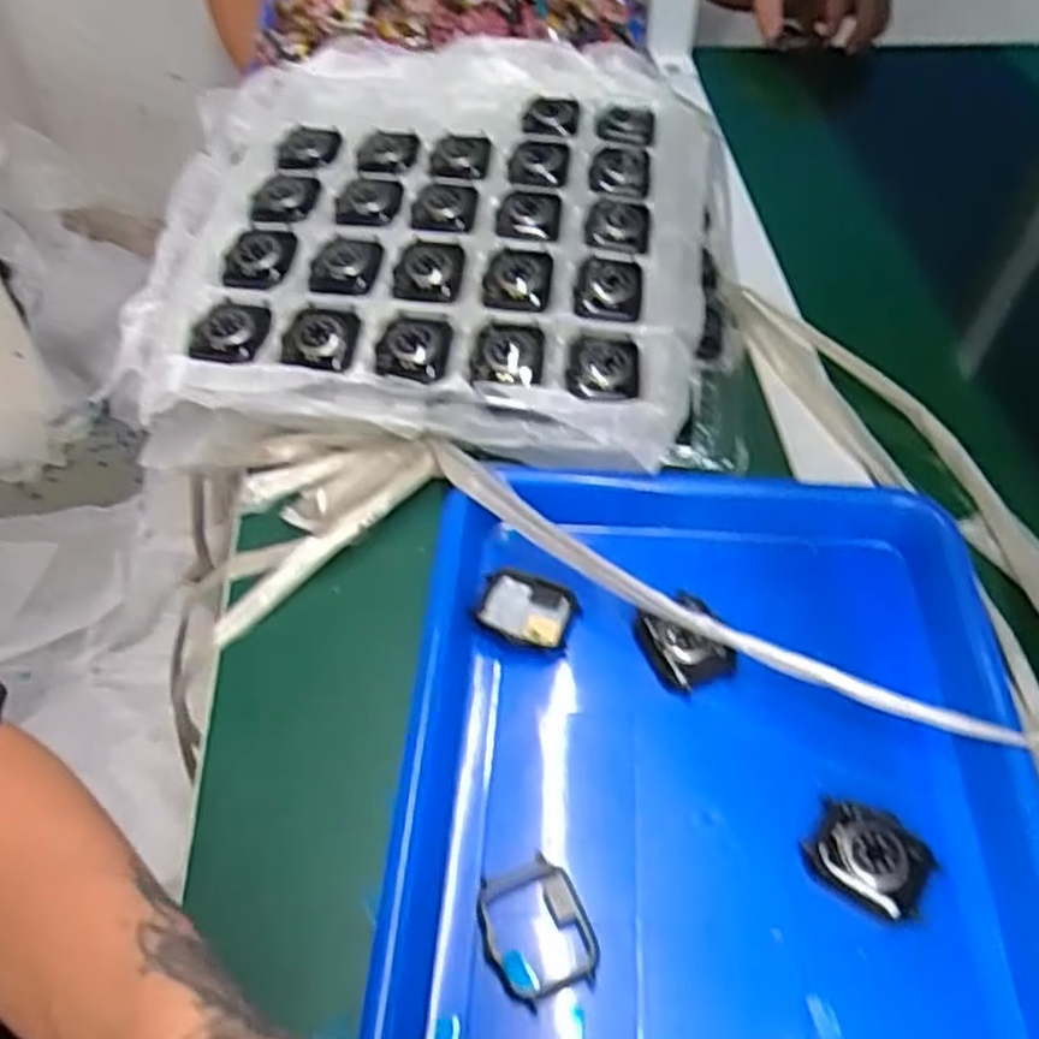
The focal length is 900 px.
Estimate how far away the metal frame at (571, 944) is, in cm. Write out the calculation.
Opposite edges: (499, 873), (555, 996)
Actual size ≈ 5.1 cm
Size in pixels = √((555 − 499)² + (996 − 873)²) = 135 px
Depth = focal length × actual size / size in pixels = 900 × 5.1 / 135 = 34.0 cm
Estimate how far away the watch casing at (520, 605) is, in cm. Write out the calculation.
Opposite edges: (482, 594), (570, 628)
Actual size ≈ 4.5 cm
Size in pixels = √((570 − 482)² + (628 − 594)²) = 94 px
Depth = focal length × actual size / size in pixels = 900 × 4.5 / 94 = 43.1 cm
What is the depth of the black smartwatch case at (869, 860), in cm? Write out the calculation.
Opposite edges: (813, 828), (927, 886)
Actual size ≈ 5.1 cm
Size in pixels = √((927 − 813)² + (886 − 828)²) = 128 px
Depth = focal length × actual size / size in pixels = 900 × 5.1 / 128 = 35.9 cm
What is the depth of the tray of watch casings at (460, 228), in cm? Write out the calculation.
Opposite edges: (118, 350), (735, 350)
Actual size ≈ 39.1 cm
Size in pixels = 735 − 118 = 617 px
Depth = focal length × actual size / size in pixels = 900 × 39.1 / 617 = 57.0 cm
